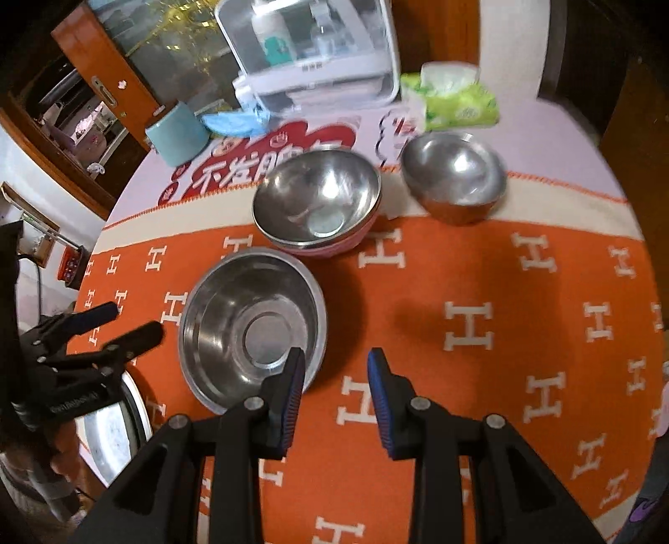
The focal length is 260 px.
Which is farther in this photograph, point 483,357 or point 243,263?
point 243,263

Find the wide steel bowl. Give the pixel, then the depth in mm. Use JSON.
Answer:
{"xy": [251, 327], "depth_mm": 255}

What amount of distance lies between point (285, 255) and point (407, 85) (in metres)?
0.324

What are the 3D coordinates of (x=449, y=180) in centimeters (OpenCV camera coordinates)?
(12.1, -11.4, 23.5)

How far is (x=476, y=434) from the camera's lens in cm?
6.4

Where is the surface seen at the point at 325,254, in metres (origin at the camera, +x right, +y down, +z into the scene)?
(-0.009, -0.029, 0.221)

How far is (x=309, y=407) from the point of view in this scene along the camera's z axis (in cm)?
21.4

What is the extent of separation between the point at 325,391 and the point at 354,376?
0.096 ft

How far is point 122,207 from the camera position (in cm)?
46.4

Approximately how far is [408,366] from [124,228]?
60.7 cm

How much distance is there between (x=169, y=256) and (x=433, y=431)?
1.318 feet

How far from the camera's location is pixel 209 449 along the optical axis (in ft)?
0.207

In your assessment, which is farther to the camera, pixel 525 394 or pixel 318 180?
pixel 318 180

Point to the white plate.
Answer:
(126, 427)

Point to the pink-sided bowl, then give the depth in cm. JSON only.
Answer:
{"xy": [318, 201], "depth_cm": 25.0}

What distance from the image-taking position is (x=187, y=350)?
21.2 centimetres

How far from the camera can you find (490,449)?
5.4cm

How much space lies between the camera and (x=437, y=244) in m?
0.244

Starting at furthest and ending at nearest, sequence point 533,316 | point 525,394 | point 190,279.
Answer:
1. point 190,279
2. point 533,316
3. point 525,394

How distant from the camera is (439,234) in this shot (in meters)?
0.247
